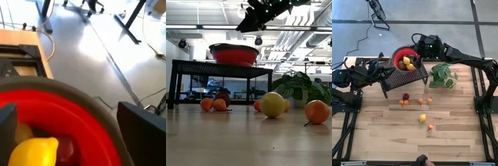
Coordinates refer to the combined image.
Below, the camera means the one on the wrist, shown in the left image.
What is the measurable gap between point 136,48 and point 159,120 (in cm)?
292.5

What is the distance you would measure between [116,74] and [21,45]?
5.803 feet

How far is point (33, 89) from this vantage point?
0.245 meters

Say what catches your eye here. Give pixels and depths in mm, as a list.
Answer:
- dark red fruit (65, 148): 233 mm

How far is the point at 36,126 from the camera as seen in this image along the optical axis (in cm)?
25.8

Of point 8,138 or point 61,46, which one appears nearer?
point 8,138

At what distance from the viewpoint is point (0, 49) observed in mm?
549

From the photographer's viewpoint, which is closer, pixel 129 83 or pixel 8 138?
pixel 8 138

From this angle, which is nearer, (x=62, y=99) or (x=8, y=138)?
(x=8, y=138)

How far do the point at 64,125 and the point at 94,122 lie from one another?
4.0cm

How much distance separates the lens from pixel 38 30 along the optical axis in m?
2.314

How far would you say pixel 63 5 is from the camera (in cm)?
309.6

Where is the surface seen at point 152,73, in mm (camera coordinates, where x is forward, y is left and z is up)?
(2562, -827, 116)

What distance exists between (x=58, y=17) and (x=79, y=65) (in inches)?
39.69

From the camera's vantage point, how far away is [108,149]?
0.777ft

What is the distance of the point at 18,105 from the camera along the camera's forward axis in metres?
0.239

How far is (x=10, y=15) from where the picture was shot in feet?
7.611

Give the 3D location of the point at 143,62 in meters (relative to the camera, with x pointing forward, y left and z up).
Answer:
(2.683, -0.757, 0.264)
